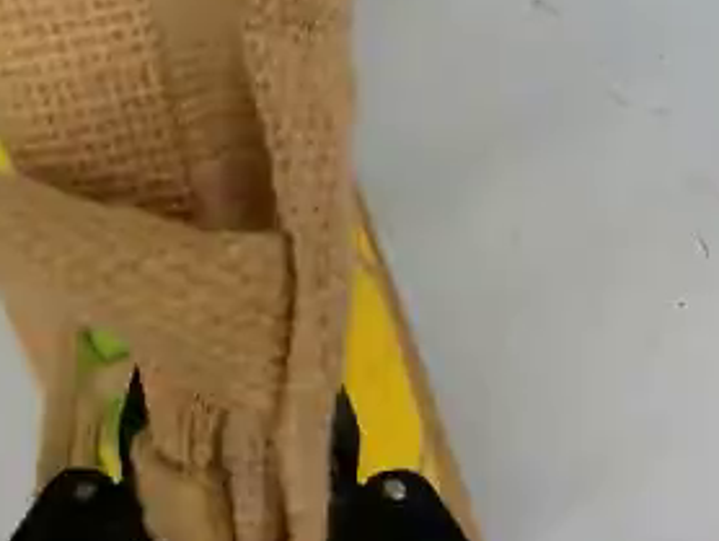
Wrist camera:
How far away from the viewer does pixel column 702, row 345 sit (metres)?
~0.485 meters
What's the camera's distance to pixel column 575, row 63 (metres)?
~0.452 meters
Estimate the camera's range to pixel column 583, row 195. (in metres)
~0.461 meters
